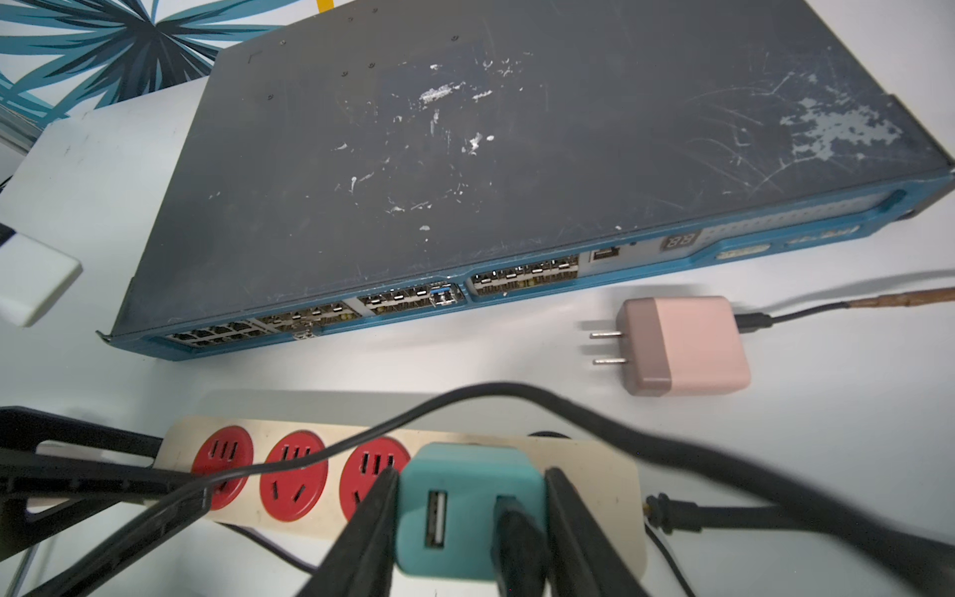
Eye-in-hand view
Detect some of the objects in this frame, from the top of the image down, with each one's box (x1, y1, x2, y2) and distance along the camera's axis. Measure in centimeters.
1. pink charger: [591, 297, 751, 396]; 14.9 cm
2. white power strip: [154, 416, 647, 579]; 13.3 cm

